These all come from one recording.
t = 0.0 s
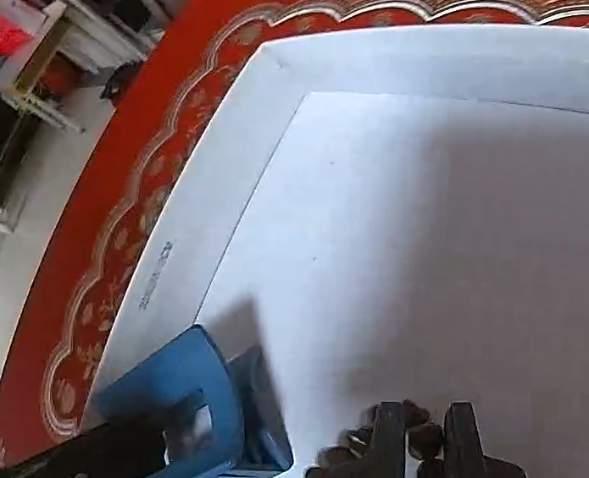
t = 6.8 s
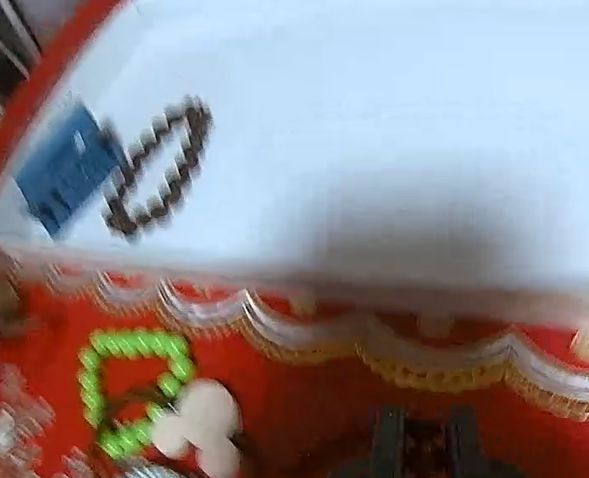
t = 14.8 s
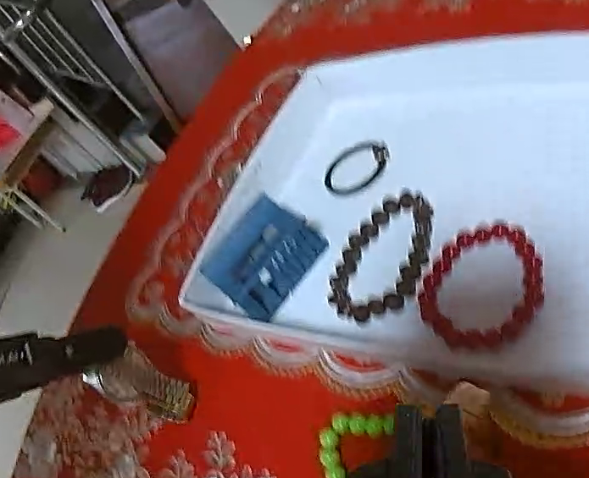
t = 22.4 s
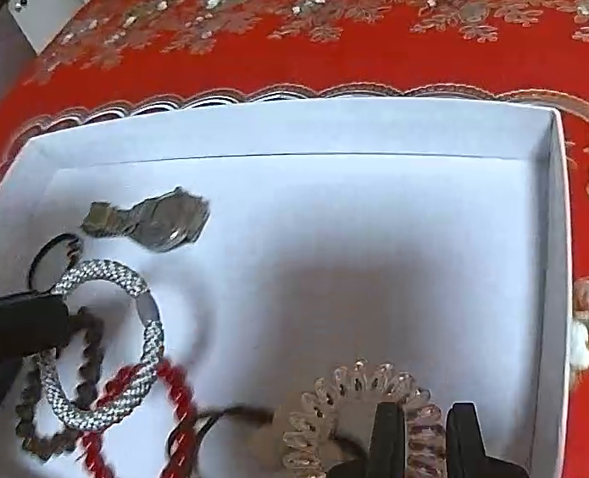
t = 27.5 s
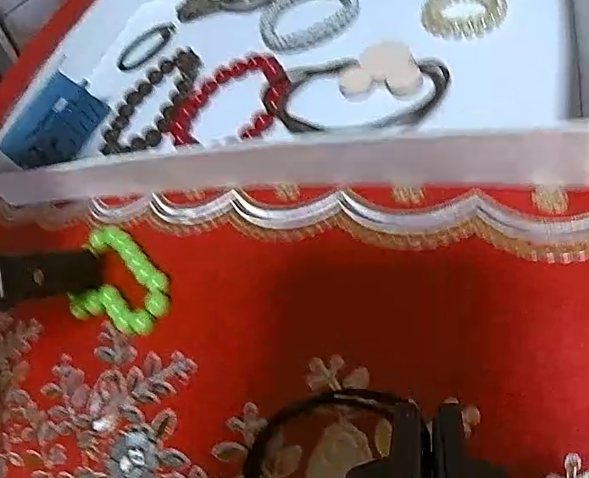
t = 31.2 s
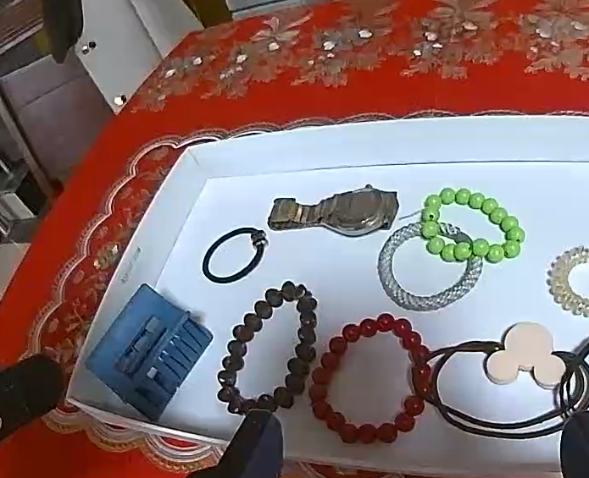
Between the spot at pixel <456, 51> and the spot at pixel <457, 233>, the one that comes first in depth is the spot at pixel <457, 233>.
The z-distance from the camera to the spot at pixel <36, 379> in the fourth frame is 24.5 cm.
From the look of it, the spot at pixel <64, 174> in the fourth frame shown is 34.7 cm from the camera.
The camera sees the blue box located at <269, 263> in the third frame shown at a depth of 28.9 cm.
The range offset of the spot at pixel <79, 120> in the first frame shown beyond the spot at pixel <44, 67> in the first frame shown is 37.5 cm.
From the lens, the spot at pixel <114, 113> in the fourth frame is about 37.1 cm away.
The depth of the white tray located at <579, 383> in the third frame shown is 18.1 cm.
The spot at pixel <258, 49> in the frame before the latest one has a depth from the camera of 27.7 cm.
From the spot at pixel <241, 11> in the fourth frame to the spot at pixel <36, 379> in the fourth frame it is 30.8 cm.
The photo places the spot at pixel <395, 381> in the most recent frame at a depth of 24.1 cm.
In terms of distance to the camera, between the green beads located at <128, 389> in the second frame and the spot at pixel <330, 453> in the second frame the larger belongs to the green beads located at <128, 389> in the second frame.
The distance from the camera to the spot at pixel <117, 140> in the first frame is 33.9 cm.
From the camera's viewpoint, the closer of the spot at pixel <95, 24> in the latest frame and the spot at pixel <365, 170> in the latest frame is the spot at pixel <365, 170> in the latest frame.
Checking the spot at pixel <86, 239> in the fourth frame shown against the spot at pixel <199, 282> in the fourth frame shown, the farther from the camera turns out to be the spot at pixel <86, 239> in the fourth frame shown.
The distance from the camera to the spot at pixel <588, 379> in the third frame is 17.7 cm.
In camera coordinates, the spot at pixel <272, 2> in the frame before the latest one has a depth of 29.9 cm.
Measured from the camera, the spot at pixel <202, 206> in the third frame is 42.3 cm away.
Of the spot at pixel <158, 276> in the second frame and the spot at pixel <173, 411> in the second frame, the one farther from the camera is the spot at pixel <158, 276> in the second frame.
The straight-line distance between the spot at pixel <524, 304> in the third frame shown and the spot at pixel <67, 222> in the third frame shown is 277.7 cm.
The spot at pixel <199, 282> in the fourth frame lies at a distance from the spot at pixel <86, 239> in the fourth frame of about 9.6 cm.
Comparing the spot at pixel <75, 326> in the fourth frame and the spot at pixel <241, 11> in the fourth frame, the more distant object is the spot at pixel <241, 11> in the fourth frame.
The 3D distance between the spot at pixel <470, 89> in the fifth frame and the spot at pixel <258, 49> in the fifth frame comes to 12.6 cm.
